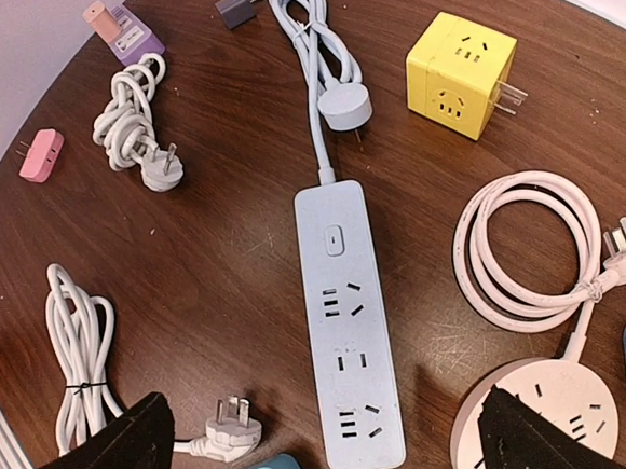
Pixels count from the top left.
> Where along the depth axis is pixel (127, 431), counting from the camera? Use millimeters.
71 mm
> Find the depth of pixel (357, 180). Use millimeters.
255 mm
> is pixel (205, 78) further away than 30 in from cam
no
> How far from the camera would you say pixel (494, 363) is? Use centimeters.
19.6 cm
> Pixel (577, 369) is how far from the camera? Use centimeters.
15.7 cm
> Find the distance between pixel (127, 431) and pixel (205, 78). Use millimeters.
331 mm
